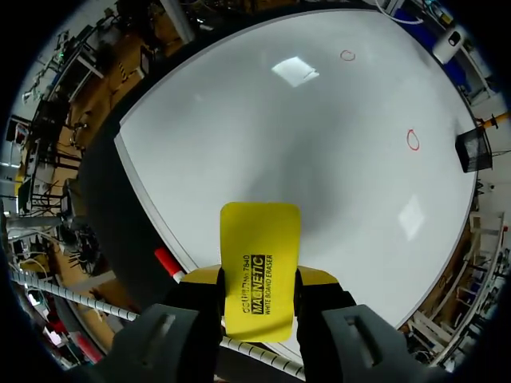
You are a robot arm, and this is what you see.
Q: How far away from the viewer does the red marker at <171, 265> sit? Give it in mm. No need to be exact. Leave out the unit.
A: 170
